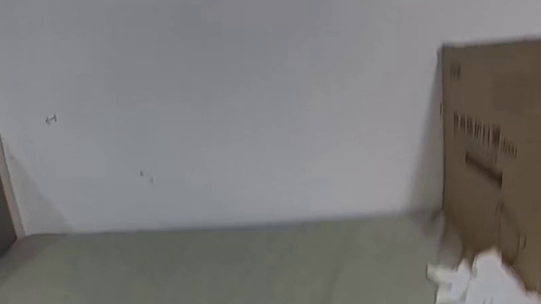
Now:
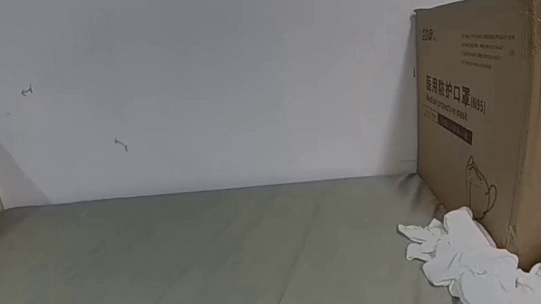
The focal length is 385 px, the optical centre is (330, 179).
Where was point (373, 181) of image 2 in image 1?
[401, 220]
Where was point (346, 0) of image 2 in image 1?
[374, 36]
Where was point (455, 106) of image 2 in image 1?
[484, 147]
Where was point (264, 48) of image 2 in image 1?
[291, 84]
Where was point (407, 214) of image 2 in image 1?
[435, 255]
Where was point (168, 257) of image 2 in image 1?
[196, 296]
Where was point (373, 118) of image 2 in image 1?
[399, 154]
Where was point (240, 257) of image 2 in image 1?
[269, 299]
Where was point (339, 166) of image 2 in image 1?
[365, 202]
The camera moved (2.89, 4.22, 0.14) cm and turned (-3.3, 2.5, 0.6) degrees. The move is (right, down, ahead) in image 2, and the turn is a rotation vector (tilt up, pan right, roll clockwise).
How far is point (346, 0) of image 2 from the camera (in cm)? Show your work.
Same point in image 1: (374, 36)
Lens distortion: too large to triangulate
Depth by eye: about 102.7 cm
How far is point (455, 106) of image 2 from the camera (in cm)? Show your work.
Same point in image 1: (484, 147)
Lens distortion: too large to triangulate
Depth by eye: about 83.8 cm
